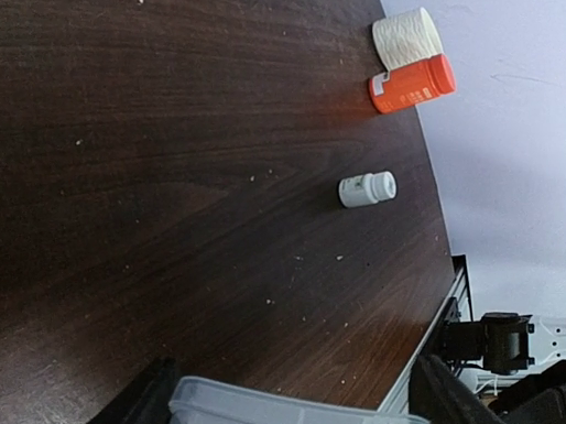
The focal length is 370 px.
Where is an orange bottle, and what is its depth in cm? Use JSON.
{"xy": [427, 79], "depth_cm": 42.0}
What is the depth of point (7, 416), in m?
0.111
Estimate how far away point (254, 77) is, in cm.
29.5
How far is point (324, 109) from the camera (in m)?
0.371
